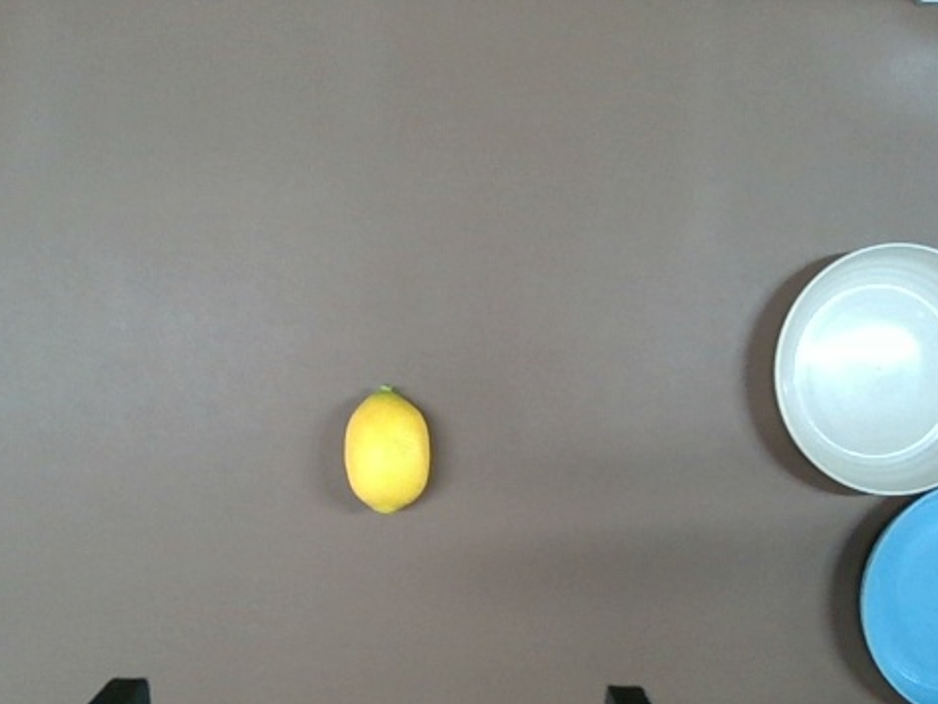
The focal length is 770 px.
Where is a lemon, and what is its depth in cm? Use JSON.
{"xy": [388, 438], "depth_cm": 54.7}
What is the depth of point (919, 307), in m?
0.61
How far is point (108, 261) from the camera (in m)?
0.58
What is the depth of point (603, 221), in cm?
60.5
